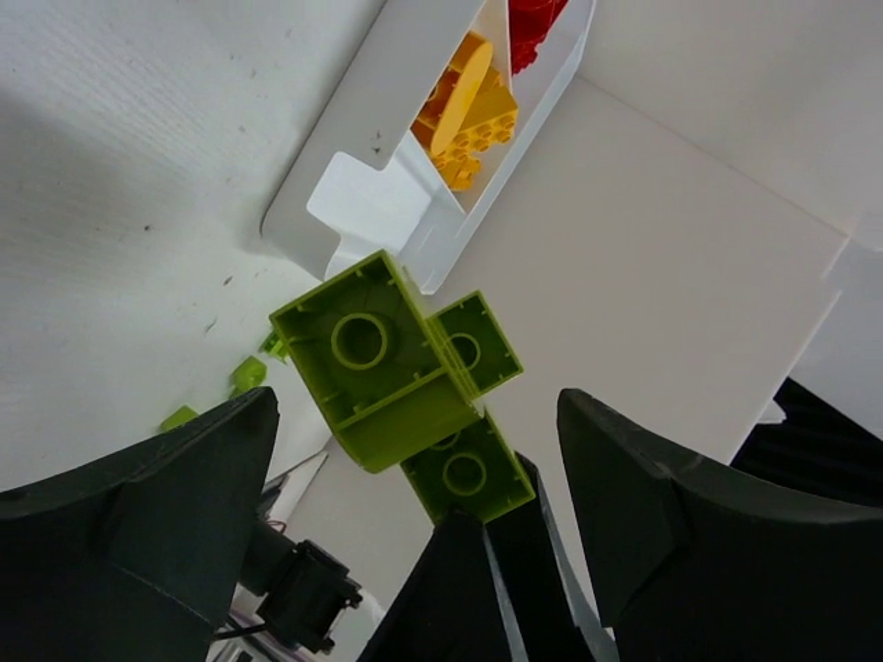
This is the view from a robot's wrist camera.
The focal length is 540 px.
How far must I translate sideways so my jaws align with the green brick @ <471, 472>?
Around 1.4 cm to the right.
What depth would a depth sensor at the camera report for the green brick @ <471, 472>?
Around 16.1 cm.
